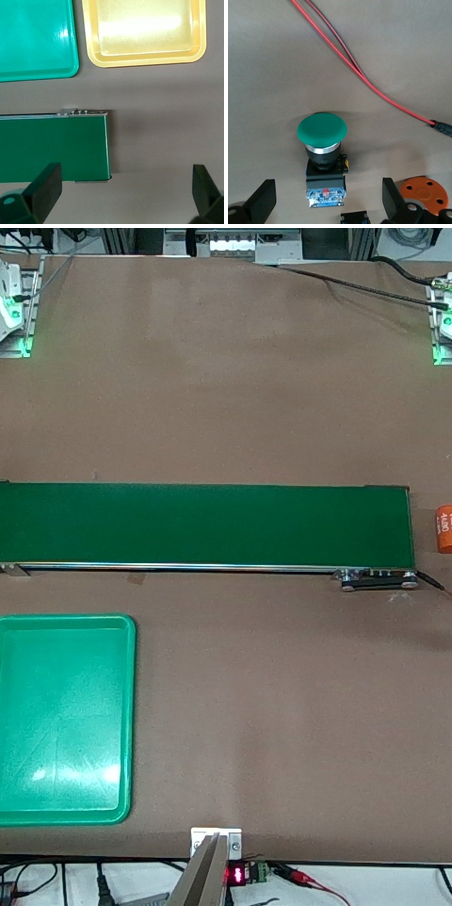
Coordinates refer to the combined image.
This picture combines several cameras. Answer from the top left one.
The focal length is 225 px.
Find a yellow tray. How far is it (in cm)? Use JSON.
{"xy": [141, 29], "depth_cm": 51.6}
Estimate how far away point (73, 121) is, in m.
0.48
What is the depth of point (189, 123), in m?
0.55
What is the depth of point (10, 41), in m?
0.52
